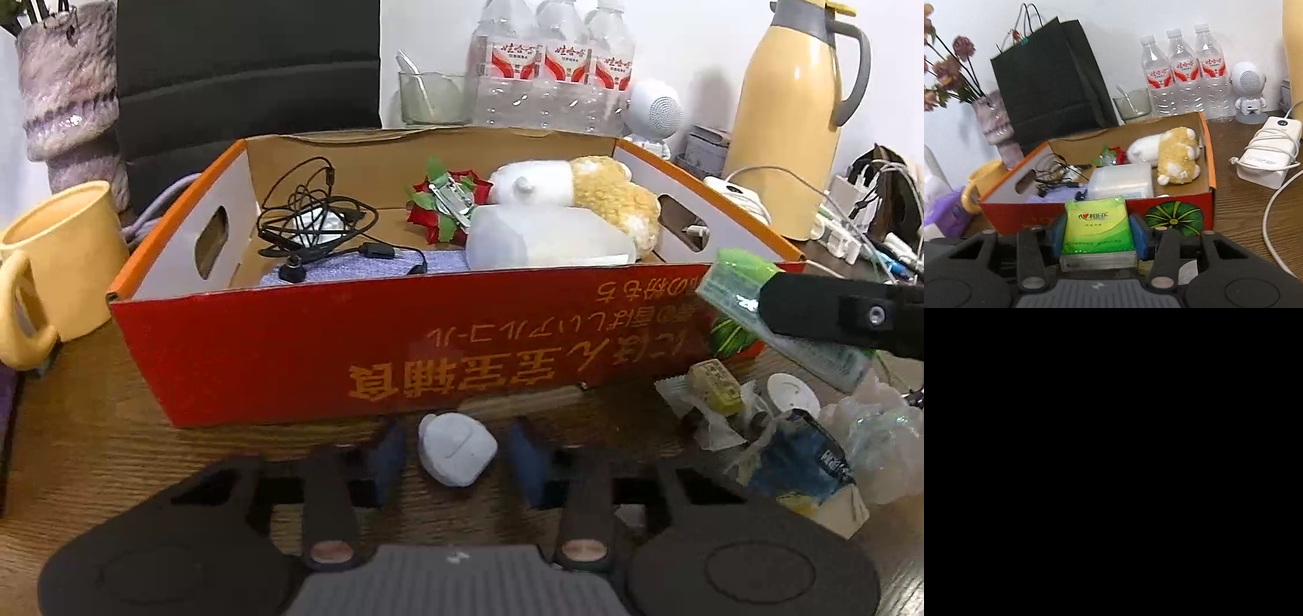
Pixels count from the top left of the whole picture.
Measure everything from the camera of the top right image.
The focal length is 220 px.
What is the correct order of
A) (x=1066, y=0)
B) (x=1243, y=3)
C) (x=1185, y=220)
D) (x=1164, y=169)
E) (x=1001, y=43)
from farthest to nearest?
(x=1001, y=43), (x=1066, y=0), (x=1243, y=3), (x=1164, y=169), (x=1185, y=220)

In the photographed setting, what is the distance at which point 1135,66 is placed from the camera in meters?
0.505

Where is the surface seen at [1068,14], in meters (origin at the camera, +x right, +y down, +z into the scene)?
(-0.110, -0.362, 0.477)

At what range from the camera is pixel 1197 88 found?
439 mm

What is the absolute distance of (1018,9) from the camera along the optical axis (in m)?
0.494

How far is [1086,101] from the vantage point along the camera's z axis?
0.452 metres

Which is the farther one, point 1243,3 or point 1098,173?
point 1243,3

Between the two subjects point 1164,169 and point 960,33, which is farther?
point 960,33

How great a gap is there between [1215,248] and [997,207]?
0.933 ft

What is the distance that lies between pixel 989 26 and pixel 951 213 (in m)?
0.573

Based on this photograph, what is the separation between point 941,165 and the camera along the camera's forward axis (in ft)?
3.238

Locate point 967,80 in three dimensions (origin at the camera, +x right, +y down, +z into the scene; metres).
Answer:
(-0.418, -0.221, 0.510)

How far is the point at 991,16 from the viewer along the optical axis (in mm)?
521

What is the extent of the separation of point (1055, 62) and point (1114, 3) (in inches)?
8.27

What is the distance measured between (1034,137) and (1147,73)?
32.1 cm

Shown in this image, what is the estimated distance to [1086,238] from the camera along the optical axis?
11.4 cm

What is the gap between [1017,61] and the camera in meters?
0.468

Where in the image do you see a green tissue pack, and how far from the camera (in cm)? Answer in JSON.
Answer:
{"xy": [1097, 225], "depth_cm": 12.1}
